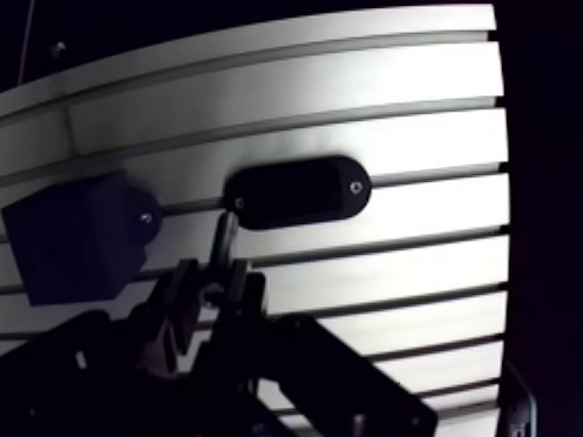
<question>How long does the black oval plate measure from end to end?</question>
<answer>10.4 centimeters</answer>
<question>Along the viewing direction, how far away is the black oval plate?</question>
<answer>29.8 centimeters</answer>
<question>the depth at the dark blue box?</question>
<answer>26.6 centimeters</answer>
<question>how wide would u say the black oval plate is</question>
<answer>4.4 centimeters</answer>
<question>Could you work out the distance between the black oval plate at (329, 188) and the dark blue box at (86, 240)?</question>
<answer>16.3 centimeters</answer>
